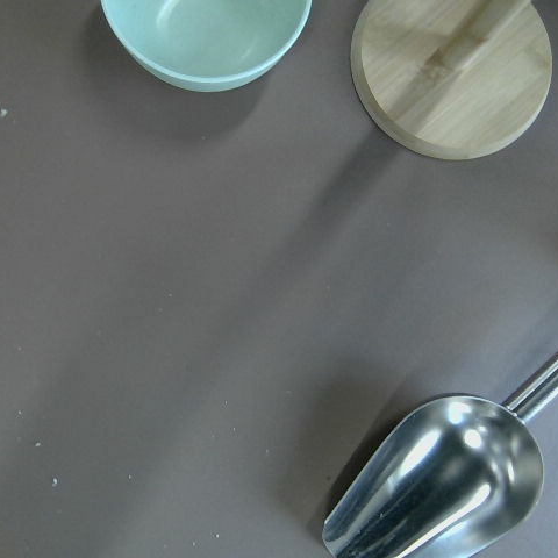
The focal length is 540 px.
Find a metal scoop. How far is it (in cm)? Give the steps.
Position in the image: (453, 477)
Endpoints: (452, 397), (518, 522)
Span in the image = √((518 - 452)² + (522 - 397)²) = 141 px
Real span ≈ 8.8 cm
Depth = focal length · real span / span in the image = 540 · 8.8 / 141 = 33.7 cm
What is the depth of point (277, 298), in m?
0.375
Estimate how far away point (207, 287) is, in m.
0.373
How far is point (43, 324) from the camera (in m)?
0.363
